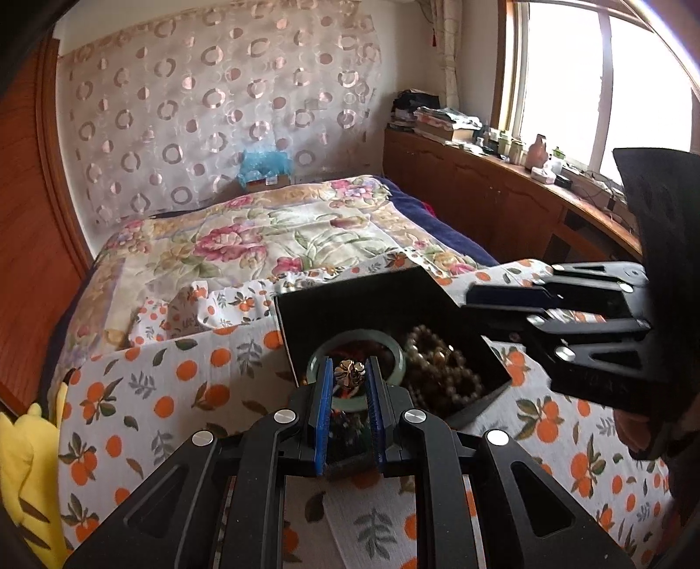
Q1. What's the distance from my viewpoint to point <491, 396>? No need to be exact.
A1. About 140 millimetres from the camera.

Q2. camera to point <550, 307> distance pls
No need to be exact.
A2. I'd estimate 126 millimetres.

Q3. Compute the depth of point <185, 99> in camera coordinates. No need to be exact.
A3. I'd estimate 1119 millimetres.

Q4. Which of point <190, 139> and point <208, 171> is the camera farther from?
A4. Point <208, 171> is more distant.

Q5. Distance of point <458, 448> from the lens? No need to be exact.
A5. 67 millimetres.

